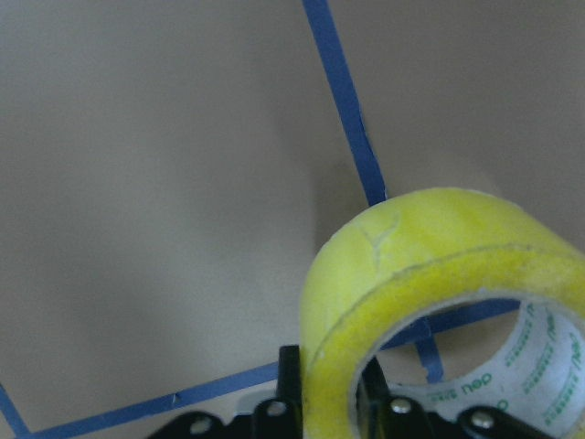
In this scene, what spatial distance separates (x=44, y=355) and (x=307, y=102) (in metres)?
0.199

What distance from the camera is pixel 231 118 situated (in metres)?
0.196

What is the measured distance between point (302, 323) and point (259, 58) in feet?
0.378

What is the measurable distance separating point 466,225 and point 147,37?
15.6 centimetres

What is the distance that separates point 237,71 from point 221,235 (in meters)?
0.077

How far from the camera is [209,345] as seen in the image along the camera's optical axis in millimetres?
227

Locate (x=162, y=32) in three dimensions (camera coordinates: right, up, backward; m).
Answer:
(-0.059, 0.083, -0.188)

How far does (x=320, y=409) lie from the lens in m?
0.135

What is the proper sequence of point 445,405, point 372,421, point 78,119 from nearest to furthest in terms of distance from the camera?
point 372,421
point 445,405
point 78,119

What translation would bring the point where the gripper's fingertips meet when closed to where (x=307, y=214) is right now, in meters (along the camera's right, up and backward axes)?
(-0.005, 0.060, -0.044)

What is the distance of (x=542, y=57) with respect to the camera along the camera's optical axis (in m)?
0.180

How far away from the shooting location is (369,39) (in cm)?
18.3

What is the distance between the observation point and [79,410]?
24.4 cm

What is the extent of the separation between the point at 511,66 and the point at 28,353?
0.935 ft

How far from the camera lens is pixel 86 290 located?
22.4 centimetres

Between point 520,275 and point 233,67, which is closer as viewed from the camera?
point 520,275

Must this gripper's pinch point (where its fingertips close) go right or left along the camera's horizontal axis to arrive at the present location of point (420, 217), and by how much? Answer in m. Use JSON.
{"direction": "right", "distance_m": 0.030}

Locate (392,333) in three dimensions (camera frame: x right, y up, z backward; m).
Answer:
(0.029, -0.034, -0.126)

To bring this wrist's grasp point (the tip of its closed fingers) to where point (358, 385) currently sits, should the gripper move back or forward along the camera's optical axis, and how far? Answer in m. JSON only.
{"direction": "back", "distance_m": 0.026}

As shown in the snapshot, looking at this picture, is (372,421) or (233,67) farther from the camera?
(233,67)

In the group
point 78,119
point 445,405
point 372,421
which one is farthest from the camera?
point 78,119

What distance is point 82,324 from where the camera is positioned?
0.229 meters

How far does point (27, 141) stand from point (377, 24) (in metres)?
0.173

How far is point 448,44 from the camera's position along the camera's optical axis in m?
0.181

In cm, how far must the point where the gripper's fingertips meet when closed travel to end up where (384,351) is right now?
7.0

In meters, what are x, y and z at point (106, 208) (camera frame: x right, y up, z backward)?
(-0.093, 0.006, -0.211)
